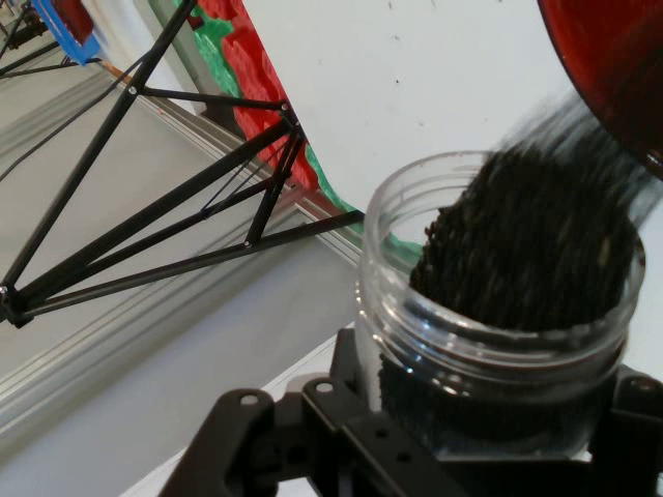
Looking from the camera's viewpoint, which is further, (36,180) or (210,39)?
(36,180)

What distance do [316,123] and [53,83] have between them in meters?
2.724

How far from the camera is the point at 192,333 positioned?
1060 millimetres

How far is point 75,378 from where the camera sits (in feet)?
3.457

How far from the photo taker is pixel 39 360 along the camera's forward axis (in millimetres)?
1063

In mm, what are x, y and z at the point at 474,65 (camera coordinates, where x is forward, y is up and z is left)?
(386, 113, -88)

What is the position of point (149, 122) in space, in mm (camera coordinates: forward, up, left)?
(2168, 437, 626)

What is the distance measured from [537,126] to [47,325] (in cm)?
107.1

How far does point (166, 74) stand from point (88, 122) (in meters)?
1.194

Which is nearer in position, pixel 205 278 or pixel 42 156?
pixel 205 278

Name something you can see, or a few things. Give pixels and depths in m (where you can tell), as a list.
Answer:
- jar [497, 312]
- red bowl [611, 72]: 0.226 m

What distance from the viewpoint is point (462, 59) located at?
393mm

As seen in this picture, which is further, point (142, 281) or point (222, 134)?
point (222, 134)

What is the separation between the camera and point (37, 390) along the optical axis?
1.038 meters

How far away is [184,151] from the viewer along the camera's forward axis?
1861mm

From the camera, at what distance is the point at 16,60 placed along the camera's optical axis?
10.569 feet

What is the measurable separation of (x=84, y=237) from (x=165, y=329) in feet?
2.385

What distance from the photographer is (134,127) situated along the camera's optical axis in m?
2.193
